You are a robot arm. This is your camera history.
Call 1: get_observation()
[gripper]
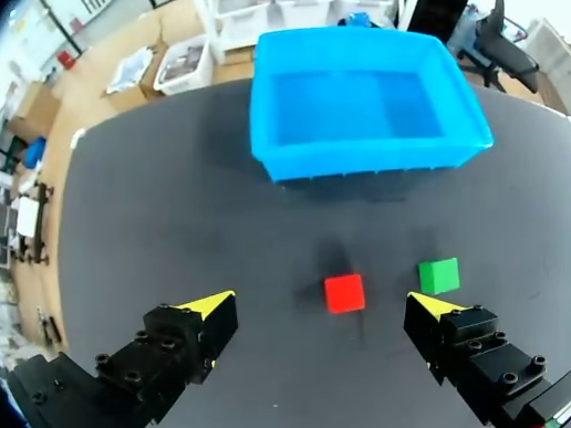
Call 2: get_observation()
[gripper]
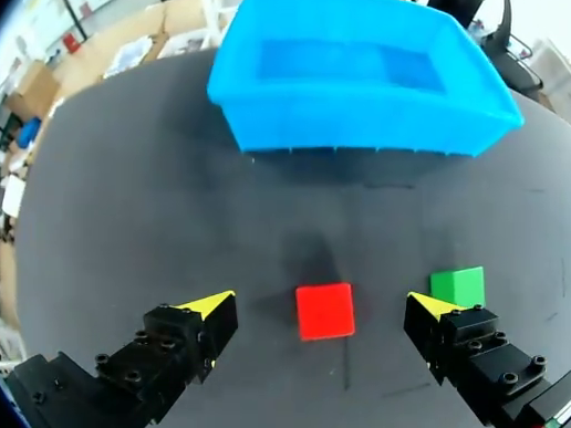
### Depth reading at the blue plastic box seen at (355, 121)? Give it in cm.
About 13.7 centimetres.

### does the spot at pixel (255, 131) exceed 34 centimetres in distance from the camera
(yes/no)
no

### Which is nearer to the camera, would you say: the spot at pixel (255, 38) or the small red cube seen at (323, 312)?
That's the small red cube seen at (323, 312).

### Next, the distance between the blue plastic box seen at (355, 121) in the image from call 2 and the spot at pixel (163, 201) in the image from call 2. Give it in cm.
Looks like 15.4 centimetres.

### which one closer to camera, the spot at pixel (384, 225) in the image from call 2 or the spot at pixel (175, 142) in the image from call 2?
The closer one is the spot at pixel (384, 225) in the image from call 2.

